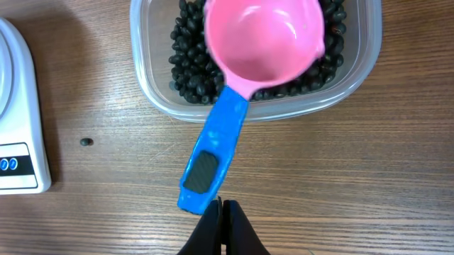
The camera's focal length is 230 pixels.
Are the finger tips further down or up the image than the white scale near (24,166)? down
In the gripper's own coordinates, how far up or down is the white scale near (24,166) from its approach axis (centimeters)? 7.8 centimetres down
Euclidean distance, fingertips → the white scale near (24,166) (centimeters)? 28.4 centimetres
